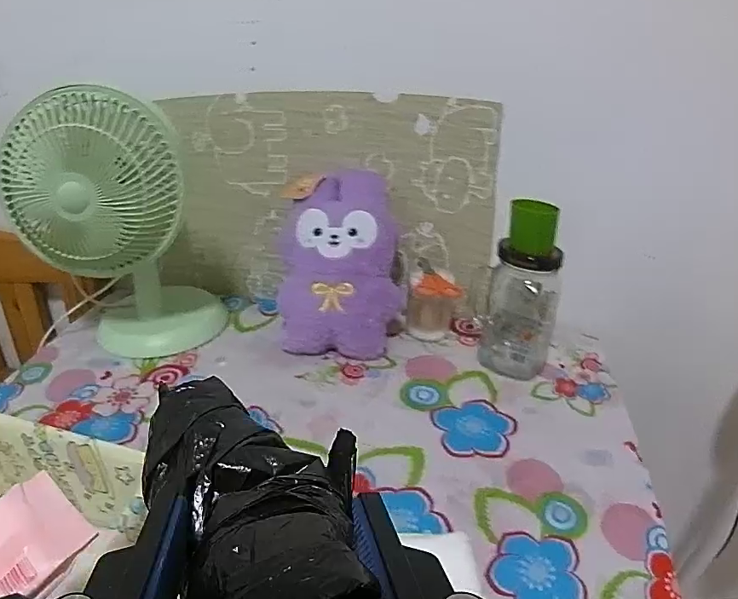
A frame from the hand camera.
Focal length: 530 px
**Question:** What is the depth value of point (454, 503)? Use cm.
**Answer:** about 39.2 centimeters

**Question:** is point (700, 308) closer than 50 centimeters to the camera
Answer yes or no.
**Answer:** no

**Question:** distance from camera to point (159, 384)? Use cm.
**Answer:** about 52.6 centimeters

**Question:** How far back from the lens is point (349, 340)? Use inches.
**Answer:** about 22.7 inches

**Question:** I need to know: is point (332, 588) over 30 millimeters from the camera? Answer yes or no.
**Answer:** yes

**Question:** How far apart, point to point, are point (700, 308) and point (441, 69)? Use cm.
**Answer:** about 47.1 centimeters

